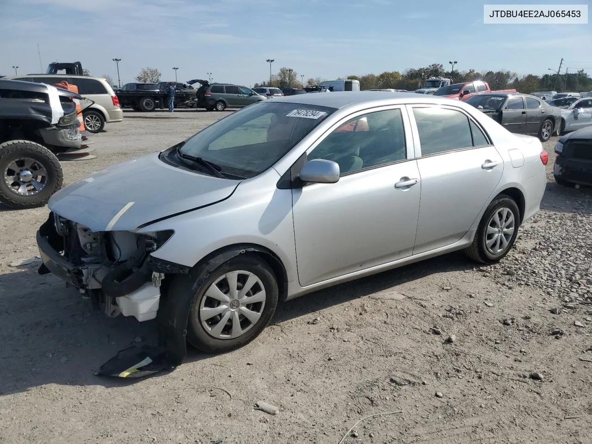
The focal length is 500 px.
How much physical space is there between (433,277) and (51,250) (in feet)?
11.0

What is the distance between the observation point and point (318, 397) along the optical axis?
2977mm

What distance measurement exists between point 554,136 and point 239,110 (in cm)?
1551

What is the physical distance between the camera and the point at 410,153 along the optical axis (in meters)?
4.18

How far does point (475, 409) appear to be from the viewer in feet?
9.48

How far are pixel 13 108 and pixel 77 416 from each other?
19.8 ft

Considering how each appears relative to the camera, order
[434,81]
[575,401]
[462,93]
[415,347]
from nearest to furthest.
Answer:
[575,401] → [415,347] → [462,93] → [434,81]

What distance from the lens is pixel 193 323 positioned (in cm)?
318

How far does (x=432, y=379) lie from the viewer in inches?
125

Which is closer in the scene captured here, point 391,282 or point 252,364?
point 252,364

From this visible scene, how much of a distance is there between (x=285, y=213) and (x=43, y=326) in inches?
79.0

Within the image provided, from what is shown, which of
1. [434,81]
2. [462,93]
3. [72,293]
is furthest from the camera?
[434,81]

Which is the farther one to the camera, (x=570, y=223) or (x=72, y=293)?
(x=570, y=223)

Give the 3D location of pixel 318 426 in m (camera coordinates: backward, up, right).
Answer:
(-2.73, -1.13, 0.13)

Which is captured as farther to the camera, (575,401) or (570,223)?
(570,223)

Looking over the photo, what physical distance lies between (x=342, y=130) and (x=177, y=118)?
69.8 ft

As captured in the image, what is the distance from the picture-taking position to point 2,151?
21.5 ft

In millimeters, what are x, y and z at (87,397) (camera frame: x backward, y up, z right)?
(-2939, -1042, -1237)

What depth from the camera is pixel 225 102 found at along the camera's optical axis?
30.3m

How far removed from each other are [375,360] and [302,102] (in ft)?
7.27

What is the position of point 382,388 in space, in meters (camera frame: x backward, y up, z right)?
(-3.07, -1.03, 0.54)

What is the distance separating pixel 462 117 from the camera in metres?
4.70

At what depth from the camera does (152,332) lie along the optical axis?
3672 millimetres
